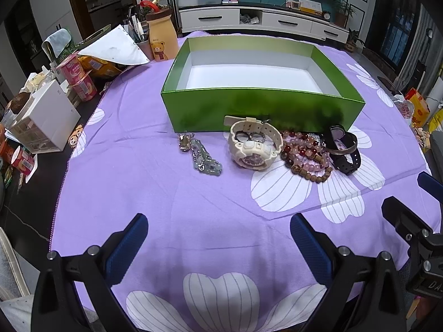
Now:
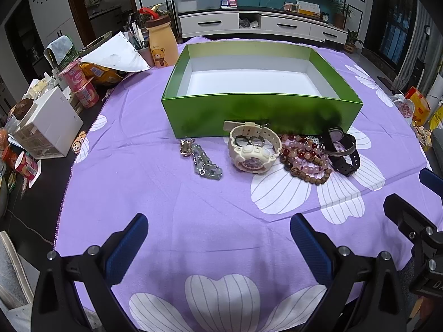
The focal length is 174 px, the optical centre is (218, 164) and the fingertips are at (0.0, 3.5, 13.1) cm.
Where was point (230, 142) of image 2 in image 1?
[231, 138]
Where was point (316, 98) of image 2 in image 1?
[318, 95]
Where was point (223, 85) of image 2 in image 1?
[223, 79]
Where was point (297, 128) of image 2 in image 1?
[298, 125]
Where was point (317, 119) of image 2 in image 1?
[318, 116]
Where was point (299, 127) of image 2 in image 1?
[300, 124]
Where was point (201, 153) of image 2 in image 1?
[200, 148]
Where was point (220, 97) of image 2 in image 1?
[220, 91]
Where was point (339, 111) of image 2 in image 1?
[340, 109]
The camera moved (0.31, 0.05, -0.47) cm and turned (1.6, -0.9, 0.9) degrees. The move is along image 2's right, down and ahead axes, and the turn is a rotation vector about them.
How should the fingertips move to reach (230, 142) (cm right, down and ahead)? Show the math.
In image 1: (231, 138)
Lens distortion: small
With the camera's turn undone = (231, 138) rotated by (-1.6, 0.9, -0.9) degrees = (233, 143)
Parallax in x = 233 - 230 = 3 px, too small to triangulate
Estimated depth ≈ 19.6 cm
Right of the camera = (x - centre x) × depth / focal length = (230 - 218) × 19.6 / 174 = 1.4 cm
Down from the camera = (y - centre y) × depth / focal length = (142 - 164) × 19.6 / 174 = -2.5 cm
From the fingertips = (right, down, depth) - fingertips = (1.4, -2.5, 19.6) - (0.0, 3.5, 13.1) = (1.4, -6.0, 6.5) cm
Is that point where the fingertips would close? no
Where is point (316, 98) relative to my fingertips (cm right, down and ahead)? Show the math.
In image 1: (318, 95)
Lens distortion: too large to triangulate
Estimated depth ≈ 17.6 cm
Right of the camera ≈ 11.9 cm
Down from the camera ≈ -8.1 cm
From the fingertips = (right, down, depth) - fingertips = (11.9, -8.1, 17.6) - (0.0, 3.5, 13.1) = (11.9, -11.6, 4.5) cm
Is that point where the fingertips would close? no
